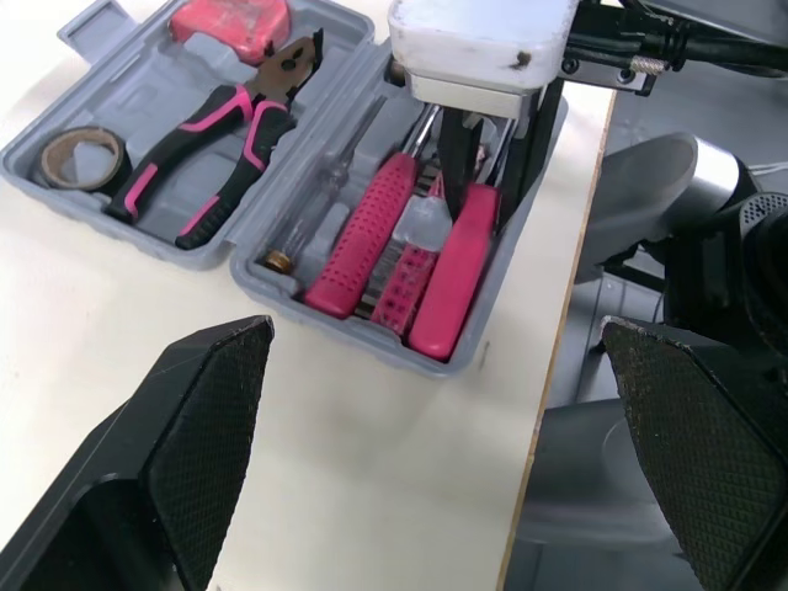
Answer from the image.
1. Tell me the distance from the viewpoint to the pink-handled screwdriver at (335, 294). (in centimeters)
~22 centimeters.
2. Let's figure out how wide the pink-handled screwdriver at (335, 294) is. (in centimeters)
~2 centimeters.
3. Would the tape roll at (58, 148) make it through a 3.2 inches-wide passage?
Yep.
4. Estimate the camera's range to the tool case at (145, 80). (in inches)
~11 inches.
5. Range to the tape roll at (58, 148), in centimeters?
~24 centimeters.
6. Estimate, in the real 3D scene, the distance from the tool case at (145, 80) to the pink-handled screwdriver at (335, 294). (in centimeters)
~18 centimeters.
